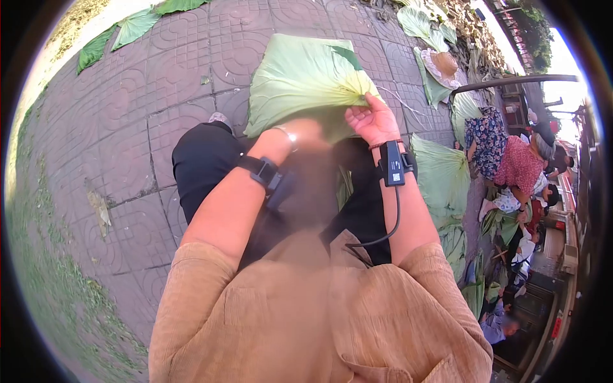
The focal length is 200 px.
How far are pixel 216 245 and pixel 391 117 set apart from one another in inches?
14.24

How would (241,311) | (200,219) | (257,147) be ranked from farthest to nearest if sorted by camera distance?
(257,147) → (200,219) → (241,311)

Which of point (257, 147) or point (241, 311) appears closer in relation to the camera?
point (241, 311)

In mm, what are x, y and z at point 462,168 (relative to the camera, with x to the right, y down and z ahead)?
(920, -141, 862)

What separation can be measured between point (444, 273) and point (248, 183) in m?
0.315

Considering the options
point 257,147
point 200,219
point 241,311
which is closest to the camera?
point 241,311

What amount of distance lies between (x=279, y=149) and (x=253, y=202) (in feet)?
0.281

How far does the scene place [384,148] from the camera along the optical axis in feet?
0.946

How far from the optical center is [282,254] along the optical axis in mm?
333

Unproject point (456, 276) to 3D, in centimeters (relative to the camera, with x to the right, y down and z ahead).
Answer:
(140.5, 77.0, 127.9)

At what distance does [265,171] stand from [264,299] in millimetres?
170

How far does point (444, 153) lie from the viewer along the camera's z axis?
0.890 m

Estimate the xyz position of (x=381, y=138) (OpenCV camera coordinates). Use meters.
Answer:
(0.139, -0.098, 0.327)

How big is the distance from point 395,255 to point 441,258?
87 mm

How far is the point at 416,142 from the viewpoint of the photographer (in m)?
0.919

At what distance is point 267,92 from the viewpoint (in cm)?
41.9

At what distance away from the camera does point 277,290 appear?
213 millimetres

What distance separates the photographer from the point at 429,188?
3.008 ft

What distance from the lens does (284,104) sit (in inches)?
15.38

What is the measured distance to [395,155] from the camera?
277 millimetres

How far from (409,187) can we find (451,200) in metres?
0.973
